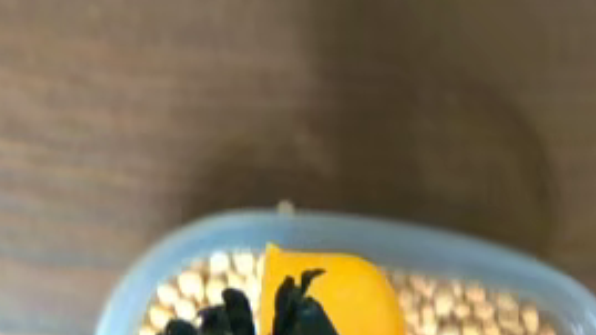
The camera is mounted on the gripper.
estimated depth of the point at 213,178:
27 centimetres
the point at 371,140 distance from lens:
29 centimetres
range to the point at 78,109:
26 centimetres
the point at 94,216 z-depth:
26 centimetres
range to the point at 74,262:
26 centimetres
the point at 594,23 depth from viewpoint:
31 centimetres
